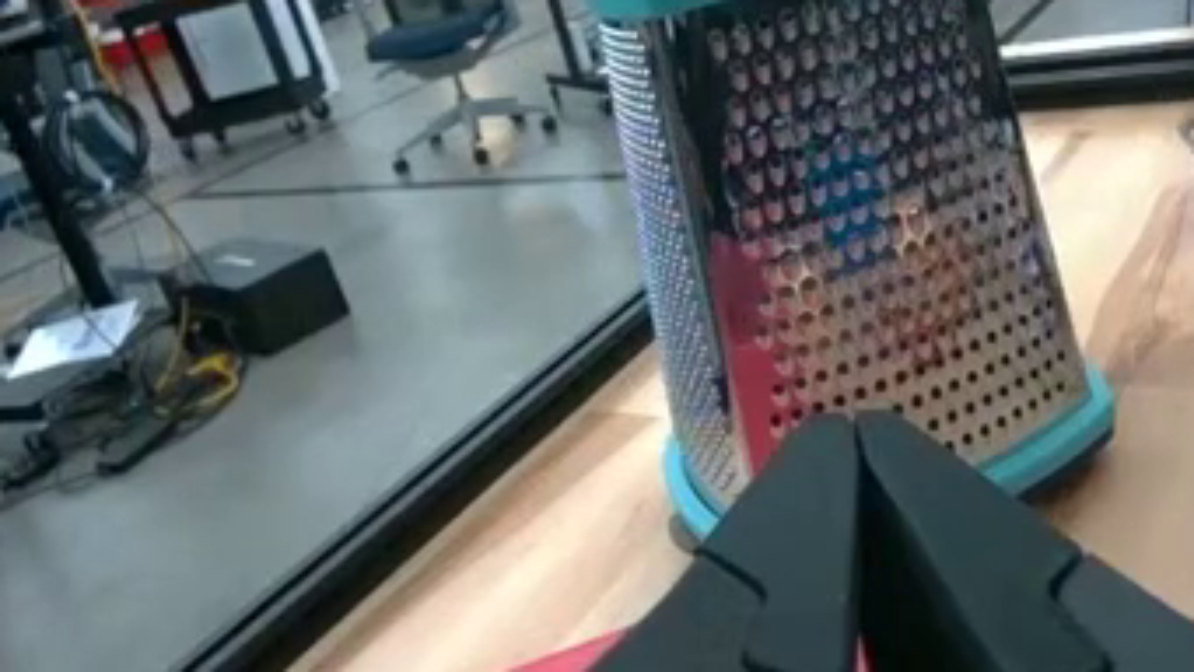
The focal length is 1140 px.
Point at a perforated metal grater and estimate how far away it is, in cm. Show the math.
Location: (849, 257)
Edges: (629, 165), (1000, 77)
Apparent span = sqrt((1000 - 629)^2 + (165 - 77)^2) = 381 px
Physical span ≈ 11.5 cm
Distance from the camera = focal length * physical span / apparent span = 1140 * 11.5 / 381 = 34.4 cm
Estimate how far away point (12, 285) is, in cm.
365.4
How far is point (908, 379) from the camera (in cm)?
34.7
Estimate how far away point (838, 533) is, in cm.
7.8
